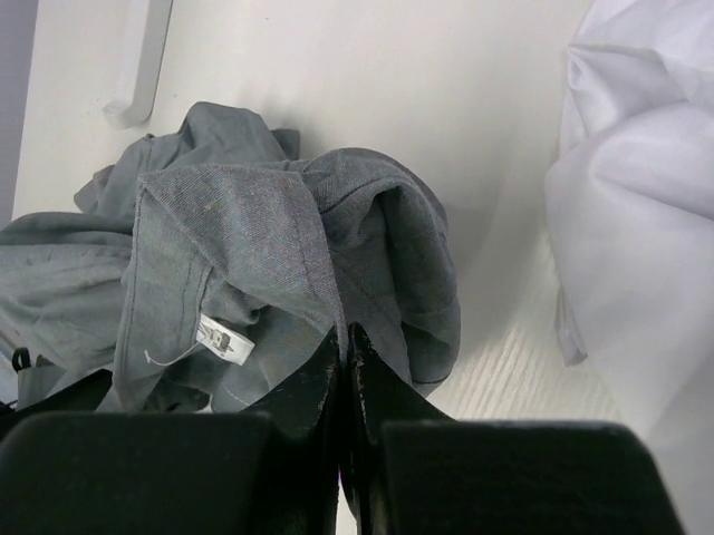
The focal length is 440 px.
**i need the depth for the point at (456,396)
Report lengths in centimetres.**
Its depth is about 25.6 cm.

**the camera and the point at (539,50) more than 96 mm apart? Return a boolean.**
True

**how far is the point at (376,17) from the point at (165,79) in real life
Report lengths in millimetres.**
Estimated: 209 mm.

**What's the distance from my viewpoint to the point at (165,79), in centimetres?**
It's about 38.0 cm away.

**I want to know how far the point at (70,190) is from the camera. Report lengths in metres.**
0.465 m, roughly.

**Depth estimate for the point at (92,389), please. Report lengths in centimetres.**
It's roughly 24.8 cm from the lens.

